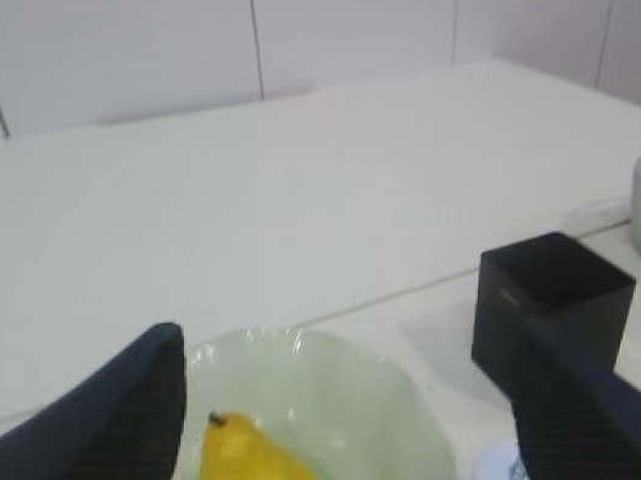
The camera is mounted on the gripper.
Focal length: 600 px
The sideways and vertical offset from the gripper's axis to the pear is 4.6 cm left and 16.5 cm down.
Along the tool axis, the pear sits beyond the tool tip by 13.4 cm.
